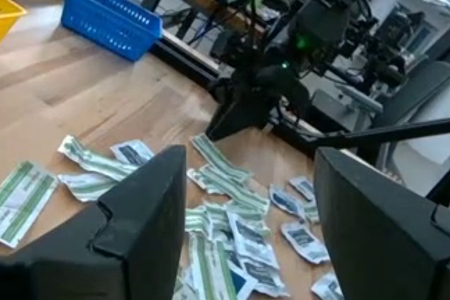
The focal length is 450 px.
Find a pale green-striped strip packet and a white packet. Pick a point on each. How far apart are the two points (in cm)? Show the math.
Pale green-striped strip packet: at (7, 214), depth: about 30.7 cm
White packet: at (307, 243), depth: about 49.6 cm
Gap across the image: about 26.0 cm
Depth gap = 49.6 - 30.7 = 18.9 cm
Straight-line distance = sqrt(gap across the image^2 + depth gap^2) = sqrt(26.0^2 + 18.9^2) = 32.1 cm
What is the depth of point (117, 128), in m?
0.49
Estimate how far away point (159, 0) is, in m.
1.81
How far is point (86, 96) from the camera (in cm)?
51.0
